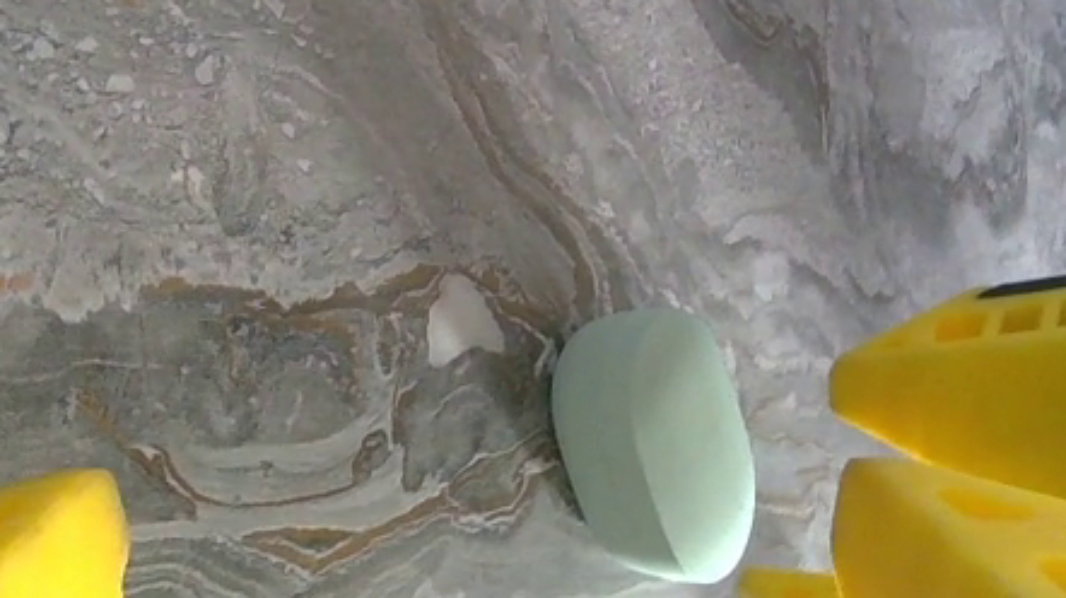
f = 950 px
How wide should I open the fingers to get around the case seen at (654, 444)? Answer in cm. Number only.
4.3
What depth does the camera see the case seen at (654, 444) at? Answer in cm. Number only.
19.4
